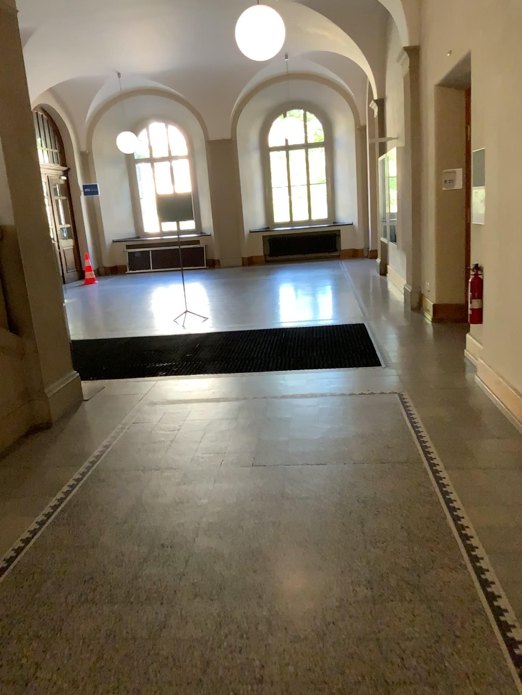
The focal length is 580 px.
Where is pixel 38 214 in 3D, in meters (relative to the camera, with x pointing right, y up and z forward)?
(-1.65, 0.94, 4.31)

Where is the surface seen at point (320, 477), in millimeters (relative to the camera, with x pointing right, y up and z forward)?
(344, -778, 3260)

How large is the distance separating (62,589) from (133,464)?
120 centimetres

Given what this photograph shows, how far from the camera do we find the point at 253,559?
2.56m

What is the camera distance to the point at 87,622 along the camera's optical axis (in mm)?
2236

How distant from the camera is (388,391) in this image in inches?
182

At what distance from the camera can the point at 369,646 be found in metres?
2.01

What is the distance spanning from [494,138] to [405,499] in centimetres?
253

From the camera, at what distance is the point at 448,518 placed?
275 centimetres

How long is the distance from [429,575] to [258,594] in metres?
0.70

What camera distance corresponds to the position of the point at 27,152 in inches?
166

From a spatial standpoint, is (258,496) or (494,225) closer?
(258,496)

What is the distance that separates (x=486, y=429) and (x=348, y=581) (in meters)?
1.85

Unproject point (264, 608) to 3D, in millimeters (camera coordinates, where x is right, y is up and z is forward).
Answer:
(15, -1042, 2244)

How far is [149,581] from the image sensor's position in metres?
2.45

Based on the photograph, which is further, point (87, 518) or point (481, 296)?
point (481, 296)

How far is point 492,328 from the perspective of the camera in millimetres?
4234

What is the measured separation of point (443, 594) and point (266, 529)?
2.87 ft

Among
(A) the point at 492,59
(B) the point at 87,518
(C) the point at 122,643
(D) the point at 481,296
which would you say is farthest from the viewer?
(D) the point at 481,296

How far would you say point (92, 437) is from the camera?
411 centimetres

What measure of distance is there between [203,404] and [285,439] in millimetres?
1000

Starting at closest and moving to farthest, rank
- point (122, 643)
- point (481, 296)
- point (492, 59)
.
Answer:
point (122, 643)
point (492, 59)
point (481, 296)
